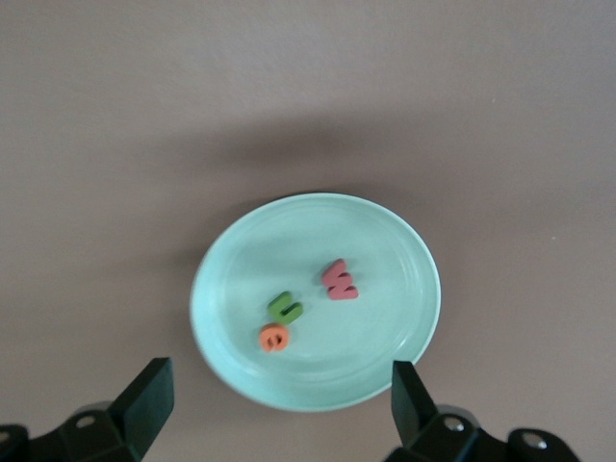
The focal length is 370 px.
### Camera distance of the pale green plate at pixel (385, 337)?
32.4 centimetres

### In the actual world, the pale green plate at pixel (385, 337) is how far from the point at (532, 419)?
20.4 centimetres

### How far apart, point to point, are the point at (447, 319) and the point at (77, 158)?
32.8 centimetres

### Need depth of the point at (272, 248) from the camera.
29.5 centimetres

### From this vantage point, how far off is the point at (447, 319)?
33.6 centimetres

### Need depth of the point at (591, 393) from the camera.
37.7 centimetres

